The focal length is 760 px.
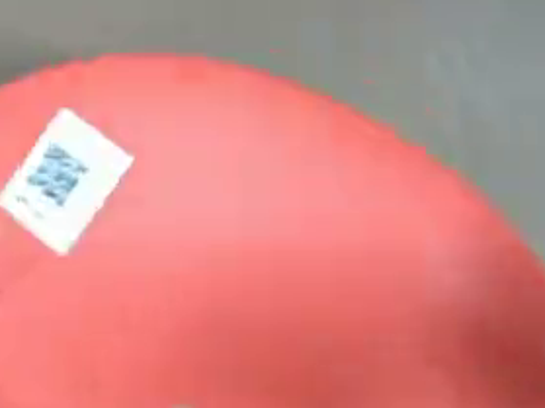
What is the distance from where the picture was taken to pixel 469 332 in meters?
0.15

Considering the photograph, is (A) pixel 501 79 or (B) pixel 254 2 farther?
(A) pixel 501 79

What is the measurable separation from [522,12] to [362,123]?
0.24 metres

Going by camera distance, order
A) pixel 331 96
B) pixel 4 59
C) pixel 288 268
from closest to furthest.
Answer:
1. pixel 288 268
2. pixel 4 59
3. pixel 331 96

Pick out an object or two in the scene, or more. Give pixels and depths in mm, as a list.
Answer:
- lid (204,356): 155 mm

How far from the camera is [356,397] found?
0.15 meters

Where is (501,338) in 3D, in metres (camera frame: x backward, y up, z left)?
(-0.150, -0.026, -0.042)

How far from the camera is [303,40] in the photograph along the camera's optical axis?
0.35 m

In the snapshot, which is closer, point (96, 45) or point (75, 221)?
point (75, 221)

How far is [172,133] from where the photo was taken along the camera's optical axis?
0.15 m

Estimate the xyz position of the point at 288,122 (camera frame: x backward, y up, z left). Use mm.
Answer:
(-154, 16, -3)

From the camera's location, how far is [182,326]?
0.509ft

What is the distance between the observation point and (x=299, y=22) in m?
0.35

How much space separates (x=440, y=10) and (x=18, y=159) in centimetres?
25.3

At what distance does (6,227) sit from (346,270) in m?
0.07

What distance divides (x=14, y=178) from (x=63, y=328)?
34 millimetres

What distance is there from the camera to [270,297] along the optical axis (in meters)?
0.15

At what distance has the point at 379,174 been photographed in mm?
152
